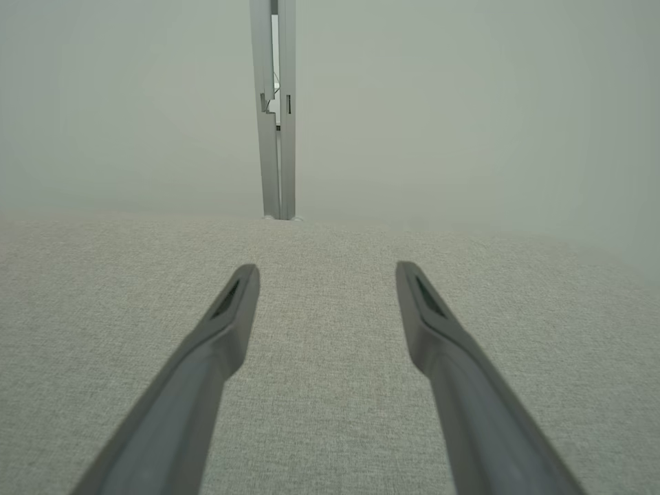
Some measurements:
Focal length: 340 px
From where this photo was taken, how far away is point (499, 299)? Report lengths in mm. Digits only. 331
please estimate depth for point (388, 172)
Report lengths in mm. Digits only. 720
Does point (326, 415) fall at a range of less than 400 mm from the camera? Yep.
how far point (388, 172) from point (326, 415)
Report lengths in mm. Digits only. 584
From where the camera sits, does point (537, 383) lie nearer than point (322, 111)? Yep.
